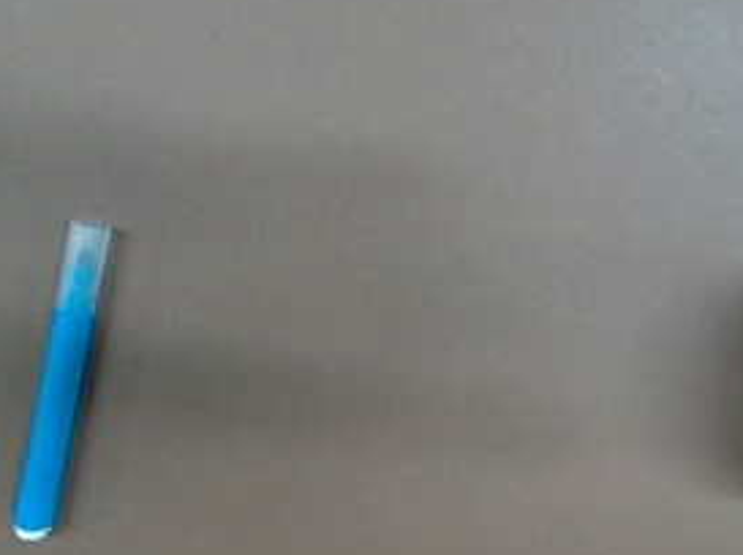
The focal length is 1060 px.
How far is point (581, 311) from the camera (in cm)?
41.0
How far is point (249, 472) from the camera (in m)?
0.427
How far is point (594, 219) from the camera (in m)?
0.402
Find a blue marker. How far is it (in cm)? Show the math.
Position in the image: (88, 240)
Edges: (30, 540), (92, 223)
Size in the image = sqrt((92 - 30)^2 + (540 - 223)^2) = 323 px
Real size: about 13.2 cm
Depth = focal length * real size / size in the image = 1060 * 13.2 / 323 = 43.3 cm
